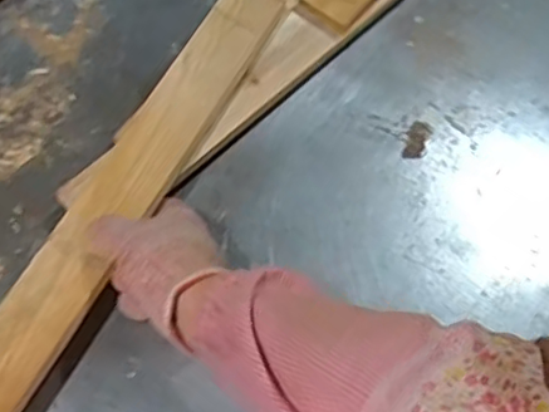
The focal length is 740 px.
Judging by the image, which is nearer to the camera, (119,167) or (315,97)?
(119,167)

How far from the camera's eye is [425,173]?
2.179 feet

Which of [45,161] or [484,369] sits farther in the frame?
[45,161]

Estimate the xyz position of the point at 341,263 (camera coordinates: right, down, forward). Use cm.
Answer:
(5.6, 4.8, 62.5)

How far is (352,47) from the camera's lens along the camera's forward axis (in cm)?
72.4

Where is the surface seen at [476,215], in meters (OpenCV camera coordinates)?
(0.174, 0.008, 0.646)

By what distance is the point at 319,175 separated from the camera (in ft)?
2.174

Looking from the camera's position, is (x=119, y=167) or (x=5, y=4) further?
(x=5, y=4)

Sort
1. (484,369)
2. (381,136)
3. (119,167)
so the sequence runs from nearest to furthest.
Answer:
(484,369) < (119,167) < (381,136)

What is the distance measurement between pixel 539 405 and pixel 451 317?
0.313 metres

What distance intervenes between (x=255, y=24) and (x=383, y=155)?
163mm

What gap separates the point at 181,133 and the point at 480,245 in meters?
0.269

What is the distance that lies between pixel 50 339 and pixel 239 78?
274 millimetres

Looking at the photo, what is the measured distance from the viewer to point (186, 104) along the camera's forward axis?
2.071ft

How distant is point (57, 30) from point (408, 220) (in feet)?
1.242

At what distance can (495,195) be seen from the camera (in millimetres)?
655

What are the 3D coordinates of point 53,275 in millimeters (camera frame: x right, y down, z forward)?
(-167, 53, 555)

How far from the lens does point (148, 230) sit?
0.523 m

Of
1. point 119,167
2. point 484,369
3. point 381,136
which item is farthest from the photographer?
point 381,136

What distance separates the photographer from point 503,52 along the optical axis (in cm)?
72.1

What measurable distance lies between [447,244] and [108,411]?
1.017ft

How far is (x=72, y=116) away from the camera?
0.671 meters

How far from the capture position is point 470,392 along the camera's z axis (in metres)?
0.341
